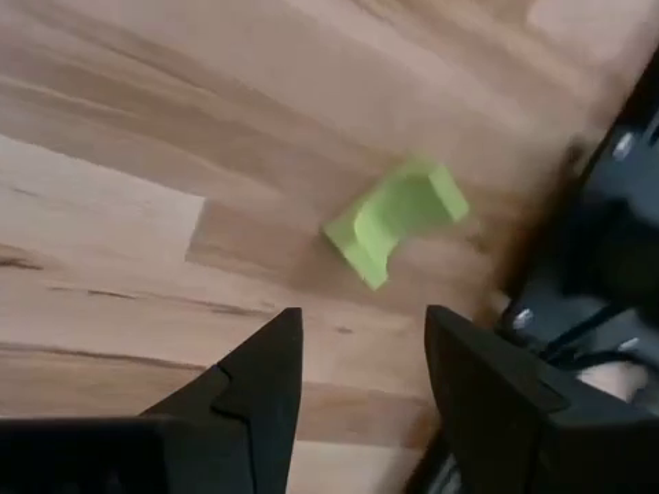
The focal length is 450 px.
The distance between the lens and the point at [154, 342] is 9 in.
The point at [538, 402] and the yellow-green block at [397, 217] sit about 6 in from each other.
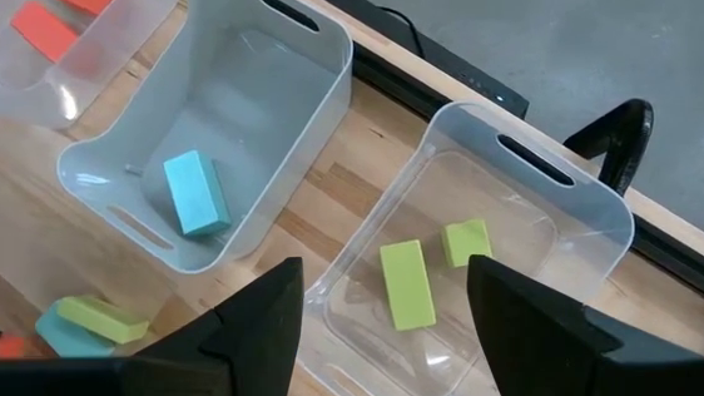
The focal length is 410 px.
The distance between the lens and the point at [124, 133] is 13 in.
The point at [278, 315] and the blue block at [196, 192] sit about 10 in from each other.
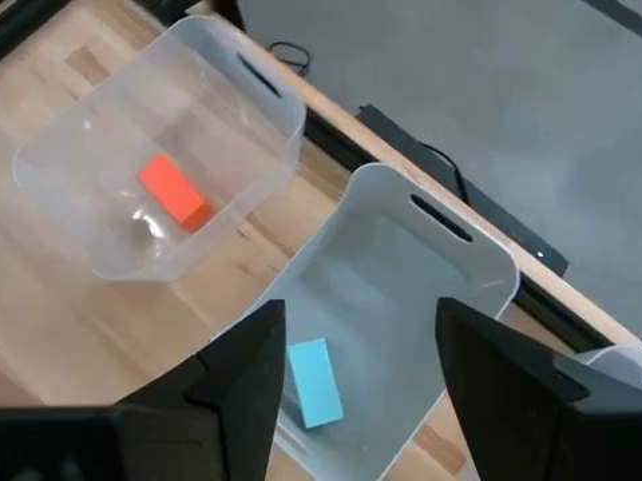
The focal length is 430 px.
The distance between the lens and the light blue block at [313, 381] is 13 in.
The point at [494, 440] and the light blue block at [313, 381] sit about 10 in from each other.
